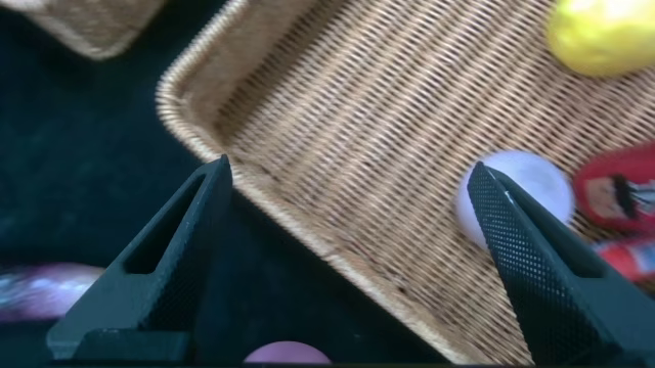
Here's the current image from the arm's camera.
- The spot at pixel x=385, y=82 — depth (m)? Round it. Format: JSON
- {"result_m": 0.25}
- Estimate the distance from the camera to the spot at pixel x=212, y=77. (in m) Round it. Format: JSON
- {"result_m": 0.21}
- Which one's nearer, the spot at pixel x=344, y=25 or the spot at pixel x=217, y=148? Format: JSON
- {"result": "spot at pixel x=217, y=148"}
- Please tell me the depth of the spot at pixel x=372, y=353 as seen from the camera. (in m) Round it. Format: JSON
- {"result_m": 0.24}
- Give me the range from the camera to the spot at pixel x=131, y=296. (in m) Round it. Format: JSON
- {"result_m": 0.07}
